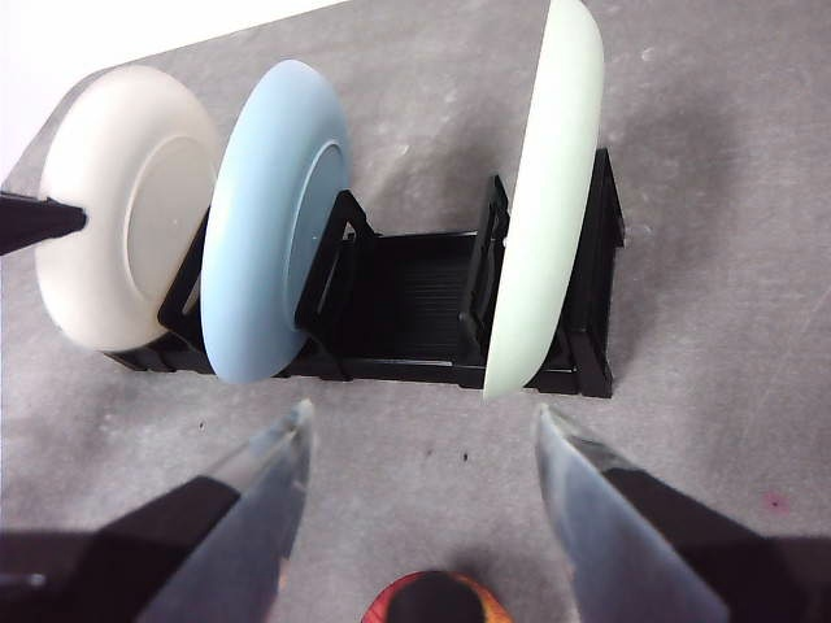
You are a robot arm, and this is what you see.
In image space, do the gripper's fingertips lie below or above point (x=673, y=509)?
Above

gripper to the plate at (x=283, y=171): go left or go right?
Left

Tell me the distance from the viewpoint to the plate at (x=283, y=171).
Approx. 0.287 m

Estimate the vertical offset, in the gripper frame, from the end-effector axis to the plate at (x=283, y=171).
Up 0.032 m

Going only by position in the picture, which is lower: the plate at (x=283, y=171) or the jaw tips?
The jaw tips

